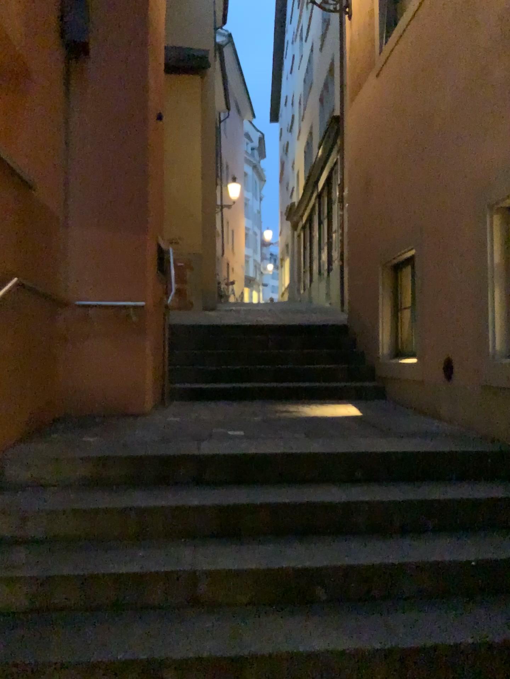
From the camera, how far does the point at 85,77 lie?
430 cm

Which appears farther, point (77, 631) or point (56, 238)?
point (56, 238)

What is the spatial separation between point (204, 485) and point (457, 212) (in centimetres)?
241

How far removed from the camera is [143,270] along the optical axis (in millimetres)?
4316

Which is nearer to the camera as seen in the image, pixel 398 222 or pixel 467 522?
pixel 467 522

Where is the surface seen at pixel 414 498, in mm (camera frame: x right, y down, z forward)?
(767, 798, 2715)

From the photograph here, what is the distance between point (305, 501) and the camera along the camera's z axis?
8.66ft

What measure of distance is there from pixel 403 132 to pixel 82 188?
8.73ft

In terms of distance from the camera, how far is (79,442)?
2.97 meters

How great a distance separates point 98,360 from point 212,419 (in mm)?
1030

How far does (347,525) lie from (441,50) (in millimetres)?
3332

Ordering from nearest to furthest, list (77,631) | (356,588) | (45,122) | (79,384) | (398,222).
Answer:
(77,631) < (356,588) < (45,122) < (79,384) < (398,222)

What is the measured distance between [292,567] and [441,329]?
2304 mm

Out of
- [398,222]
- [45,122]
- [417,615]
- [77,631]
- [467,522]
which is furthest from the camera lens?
[398,222]

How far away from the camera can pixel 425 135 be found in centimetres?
431

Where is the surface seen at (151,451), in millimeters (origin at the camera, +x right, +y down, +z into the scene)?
(-526, 611, 2916)

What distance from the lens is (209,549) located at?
2359 millimetres

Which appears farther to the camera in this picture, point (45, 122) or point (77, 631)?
point (45, 122)

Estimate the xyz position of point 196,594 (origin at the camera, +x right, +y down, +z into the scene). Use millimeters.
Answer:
(-222, 1014, 2193)

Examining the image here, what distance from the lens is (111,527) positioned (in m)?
2.53

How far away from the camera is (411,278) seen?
457cm

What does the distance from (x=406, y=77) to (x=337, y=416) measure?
2.89m

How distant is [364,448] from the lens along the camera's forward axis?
9.92 ft
